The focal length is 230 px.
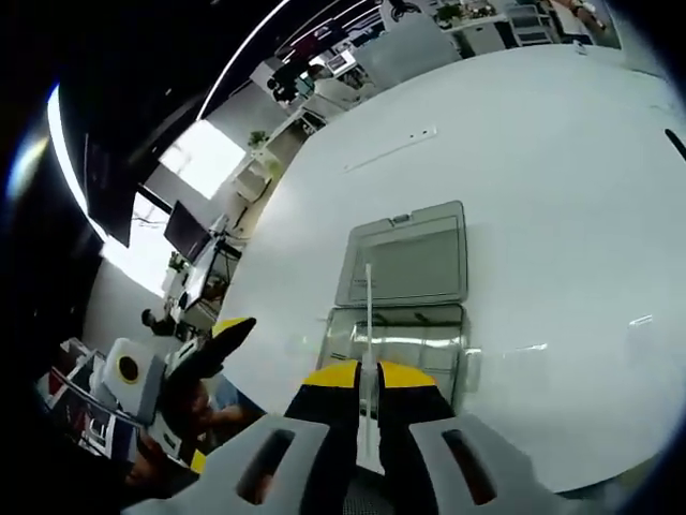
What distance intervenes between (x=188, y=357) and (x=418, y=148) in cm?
50.7

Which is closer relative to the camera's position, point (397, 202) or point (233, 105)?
point (397, 202)

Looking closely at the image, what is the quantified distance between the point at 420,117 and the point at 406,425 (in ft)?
2.026

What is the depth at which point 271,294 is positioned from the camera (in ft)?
1.602

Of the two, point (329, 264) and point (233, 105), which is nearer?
point (329, 264)

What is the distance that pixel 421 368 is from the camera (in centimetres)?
21.6

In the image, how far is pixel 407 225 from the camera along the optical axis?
28.0 centimetres

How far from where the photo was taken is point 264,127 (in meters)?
4.411

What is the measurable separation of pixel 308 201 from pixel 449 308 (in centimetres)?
52.6

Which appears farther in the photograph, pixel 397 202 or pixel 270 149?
pixel 270 149

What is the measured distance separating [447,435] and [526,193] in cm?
29.2

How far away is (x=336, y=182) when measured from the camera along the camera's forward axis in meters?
0.562

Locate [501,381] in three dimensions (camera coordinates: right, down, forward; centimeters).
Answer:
(13.0, 11.1, 15.8)

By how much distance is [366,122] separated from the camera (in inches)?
27.32

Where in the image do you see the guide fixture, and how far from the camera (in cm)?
(398, 342), 24.9 cm

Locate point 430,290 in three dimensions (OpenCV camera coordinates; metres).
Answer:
(0.070, 0.029, 0.219)

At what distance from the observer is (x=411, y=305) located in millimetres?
219

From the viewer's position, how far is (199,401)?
16.3 centimetres
